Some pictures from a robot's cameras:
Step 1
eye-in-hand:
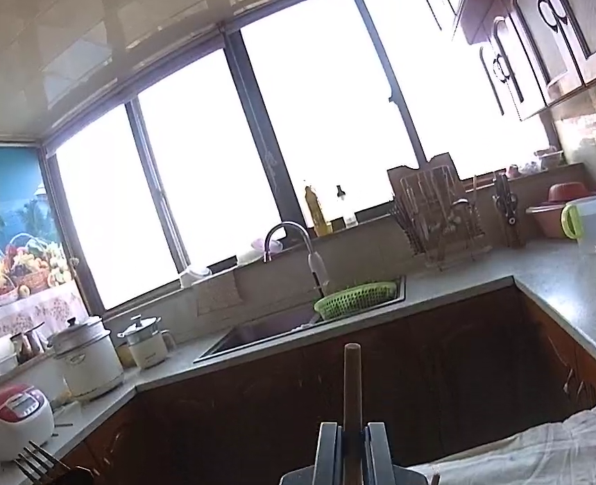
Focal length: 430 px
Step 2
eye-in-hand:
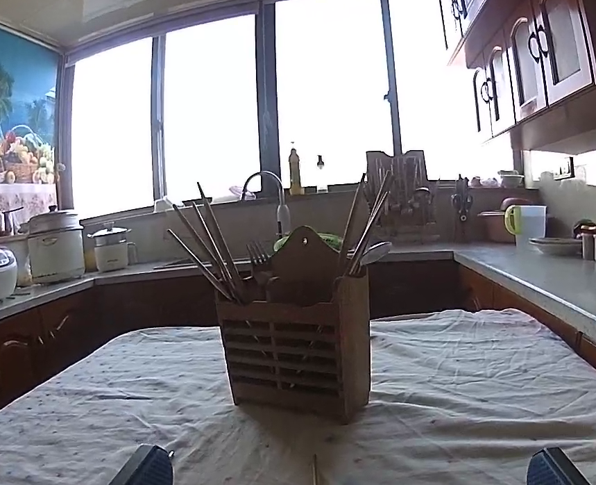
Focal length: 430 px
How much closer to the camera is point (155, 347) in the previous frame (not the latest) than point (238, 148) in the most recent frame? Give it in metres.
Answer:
0.46 m.
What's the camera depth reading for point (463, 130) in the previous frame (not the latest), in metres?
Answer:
Around 1.72 m.
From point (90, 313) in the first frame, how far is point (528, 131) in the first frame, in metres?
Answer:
Around 2.36 m.
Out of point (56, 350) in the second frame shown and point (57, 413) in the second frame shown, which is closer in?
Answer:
Point (57, 413) in the second frame shown.
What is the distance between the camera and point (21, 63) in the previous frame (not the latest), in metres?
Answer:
Around 1.41 m.
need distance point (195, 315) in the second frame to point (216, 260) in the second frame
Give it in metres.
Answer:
Around 1.17 m.
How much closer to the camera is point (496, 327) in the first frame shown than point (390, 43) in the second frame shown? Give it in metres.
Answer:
0.87 m.
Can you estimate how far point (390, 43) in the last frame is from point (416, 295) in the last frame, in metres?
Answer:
Around 1.35 m.
